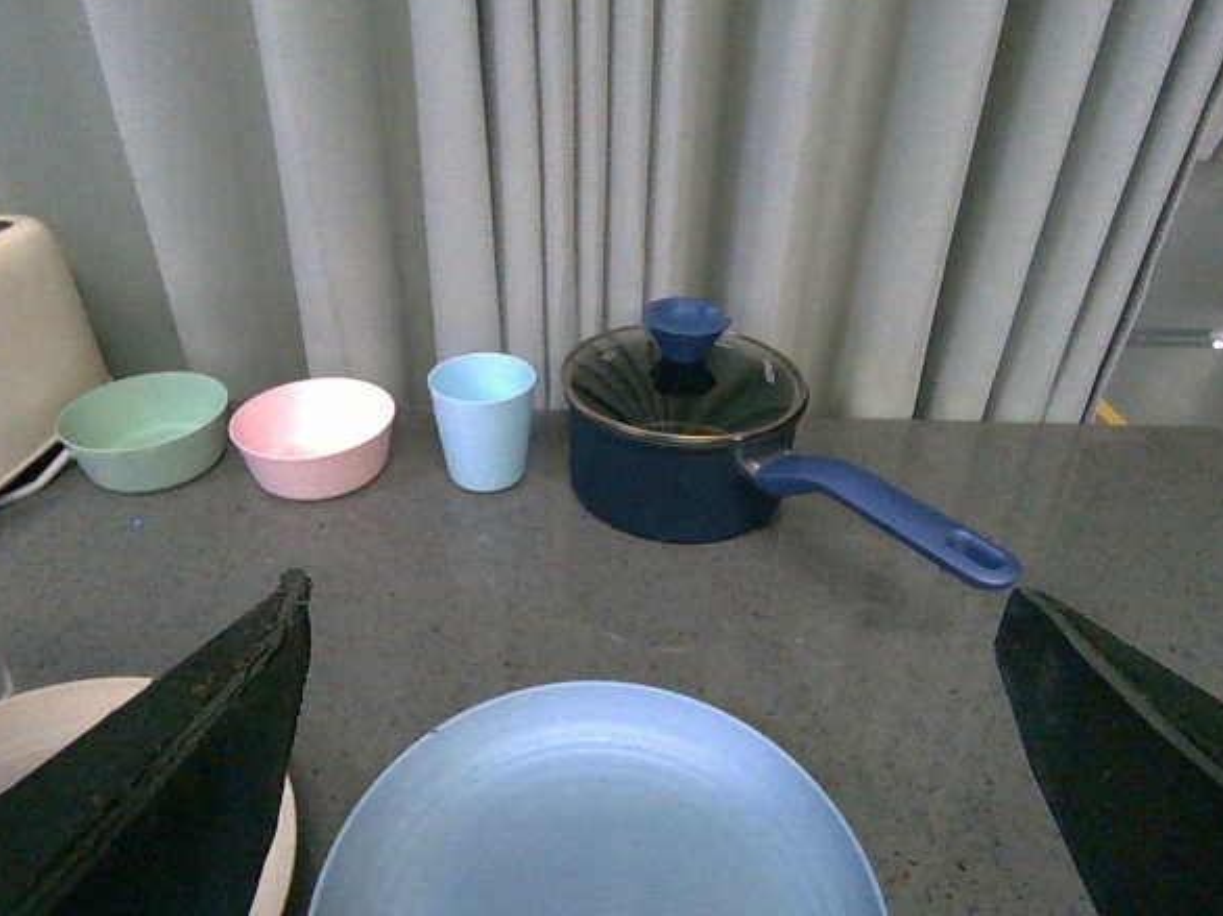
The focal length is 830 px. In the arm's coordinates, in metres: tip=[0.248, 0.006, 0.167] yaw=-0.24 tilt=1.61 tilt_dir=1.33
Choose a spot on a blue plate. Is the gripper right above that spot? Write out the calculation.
Blue plate: at (600, 814)
Spot straight below the gripper: below the image
Error right in the image ≈ -0.006 m
Error up in the image ≈ 0.176 m
Image right, in the arm's axes = (cos(yaw), sin(yaw)) = (cos(-0.24), sin(-0.24)) = (0.971, -0.238)
Image up, in the arm's axes = (-sin(yaw), cos(yaw)) = (0.238, 0.971)
Move = error right · image right + error up · image up = -0.006 · (0.971, -0.238) + 0.176 · (0.238, 0.971) = (0.036, 0.172) m
Goal = tip + move = (0.248, 0.006) + (0.036, 0.172) = (0.284, 0.178) m
Length of the move = √(0.036² + 0.172²) = 0.176 m
Lined up (within 0.02 m)? 0.176 ≥ 0.02, so no
